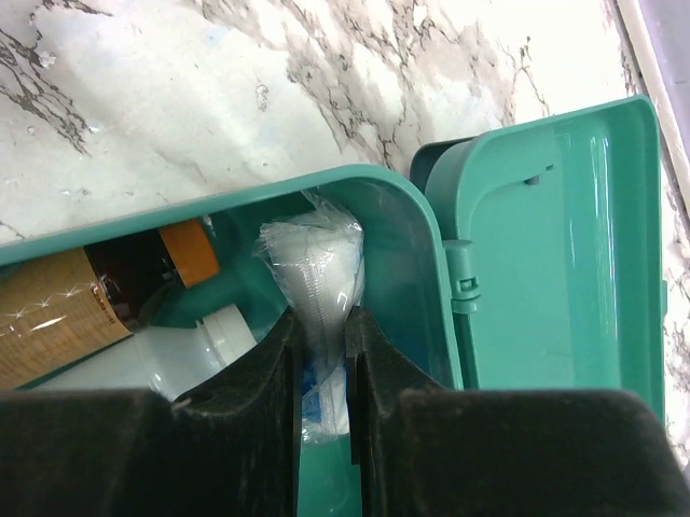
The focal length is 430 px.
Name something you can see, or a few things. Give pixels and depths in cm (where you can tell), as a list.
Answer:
- clear-wrapped white packet (315,259)
- brown bottle (65,312): 14.6 cm
- white bottle (216,334): 17.8 cm

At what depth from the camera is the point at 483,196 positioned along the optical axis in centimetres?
15.5

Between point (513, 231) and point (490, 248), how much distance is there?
1.8cm

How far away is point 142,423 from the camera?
0.107 feet

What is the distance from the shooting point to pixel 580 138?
0.191 m

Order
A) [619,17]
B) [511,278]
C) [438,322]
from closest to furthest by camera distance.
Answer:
1. [438,322]
2. [511,278]
3. [619,17]

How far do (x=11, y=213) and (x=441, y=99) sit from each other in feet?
0.727

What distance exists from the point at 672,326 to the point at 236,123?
0.420m

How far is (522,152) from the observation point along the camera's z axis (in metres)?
0.151

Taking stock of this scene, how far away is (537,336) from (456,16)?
0.186m

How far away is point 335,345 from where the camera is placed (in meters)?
0.133

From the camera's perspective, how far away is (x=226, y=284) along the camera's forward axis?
20.6 cm

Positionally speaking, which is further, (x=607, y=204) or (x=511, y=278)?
(x=607, y=204)

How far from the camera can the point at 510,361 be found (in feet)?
0.599

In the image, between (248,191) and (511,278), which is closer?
(248,191)

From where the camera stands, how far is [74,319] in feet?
0.484

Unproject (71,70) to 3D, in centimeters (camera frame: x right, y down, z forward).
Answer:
(-11.4, -7.9, 17.3)

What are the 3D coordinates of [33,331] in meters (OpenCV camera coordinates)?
(-0.107, 0.024, 0.143)
